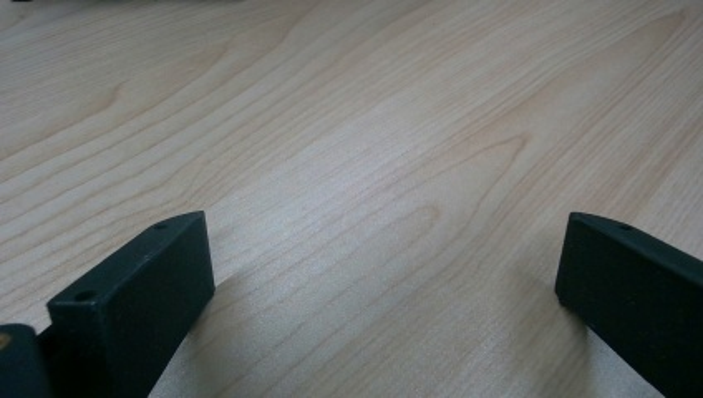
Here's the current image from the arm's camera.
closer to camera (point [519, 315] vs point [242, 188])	point [519, 315]
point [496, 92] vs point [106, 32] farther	point [106, 32]
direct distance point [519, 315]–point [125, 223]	4 inches
